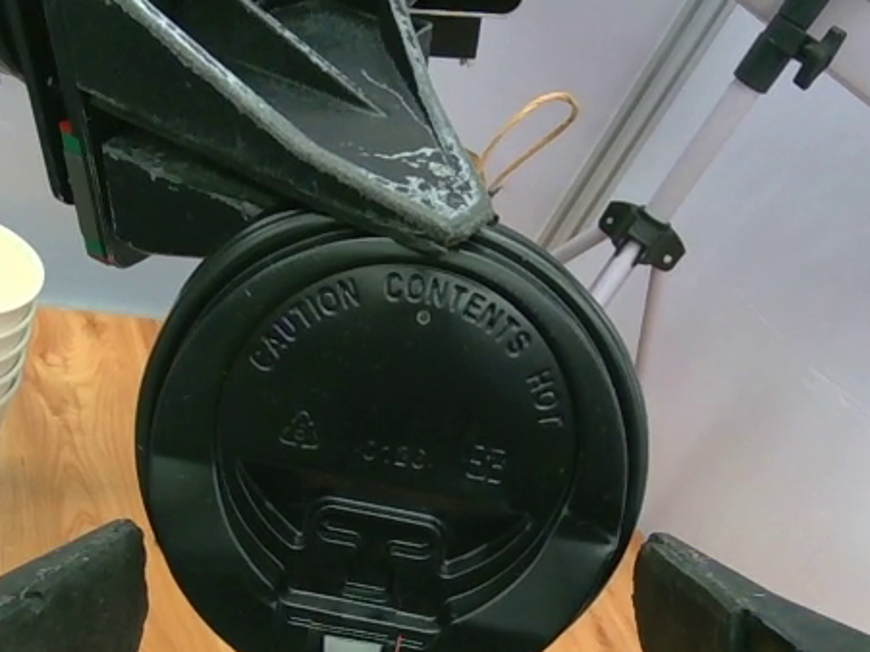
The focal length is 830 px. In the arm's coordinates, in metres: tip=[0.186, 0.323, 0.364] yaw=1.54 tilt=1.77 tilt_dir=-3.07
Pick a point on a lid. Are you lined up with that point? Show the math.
Lid: at (392, 429)
Spot straight below the gripper: (388, 544)
Gap right in the image ≈ -0.010 m
Gap up in the image ≈ -0.001 m
Image right, in the arm's axes = (cos(yaw), sin(yaw)) = (cos(1.54), sin(1.54)) = (0.031, 1.000)
Image up, in the arm's axes = (-sin(yaw), cos(yaw)) = (-1.000, 0.031)
Move = gap right · image right + gap up · image up = -0.010 · (0.031, 1.000) + (-0.001) · (-1.000, 0.031) = (0.001, -0.010) m
Goal = tip + move = (0.186, 0.323) + (0.001, -0.010) = (0.187, 0.313) m
Length of the move = √(0.001² + (-0.010)²) = 0.010 m
Lined up (within 0.02 m)? 0.010 < 0.02, so yes
